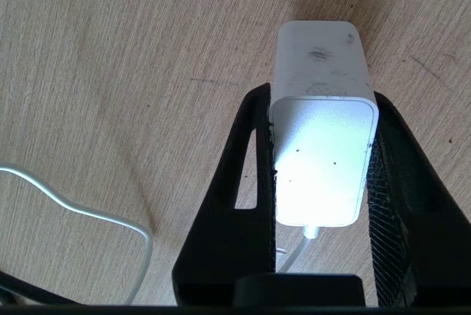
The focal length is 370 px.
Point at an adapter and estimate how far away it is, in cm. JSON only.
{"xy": [317, 155], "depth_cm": 10.9}
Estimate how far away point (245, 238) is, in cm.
7.6
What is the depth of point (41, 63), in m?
0.152
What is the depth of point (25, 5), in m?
0.144
